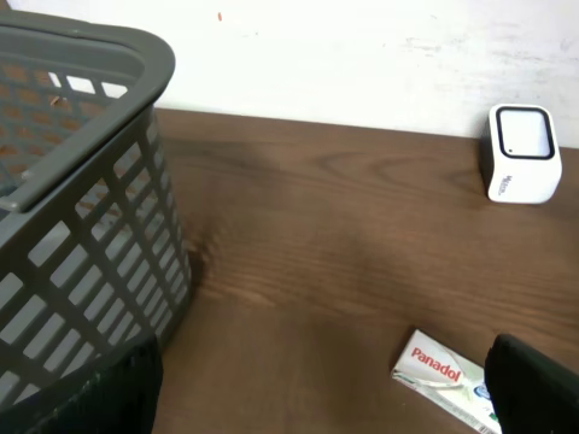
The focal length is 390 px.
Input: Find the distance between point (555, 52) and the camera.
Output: Around 48.1 centimeters.
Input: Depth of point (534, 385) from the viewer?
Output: It's roughly 7.0 centimeters from the lens.
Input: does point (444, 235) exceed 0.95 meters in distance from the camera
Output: no
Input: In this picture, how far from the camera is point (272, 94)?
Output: It's 64.5 centimeters away.
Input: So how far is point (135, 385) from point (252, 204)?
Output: About 45.9 centimeters apart.
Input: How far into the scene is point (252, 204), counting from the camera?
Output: Somewhere near 54.6 centimeters.
